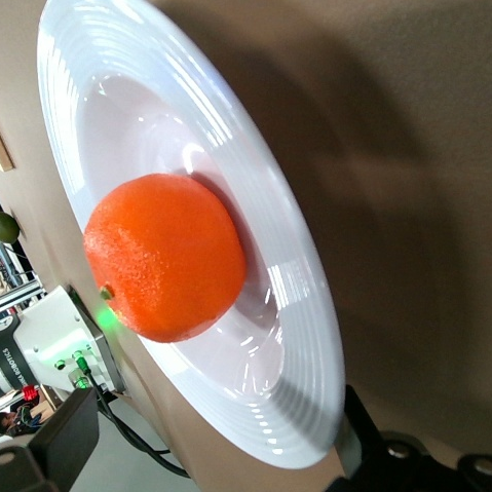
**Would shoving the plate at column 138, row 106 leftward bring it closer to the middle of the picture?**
no

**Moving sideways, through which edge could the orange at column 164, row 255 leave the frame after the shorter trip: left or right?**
left

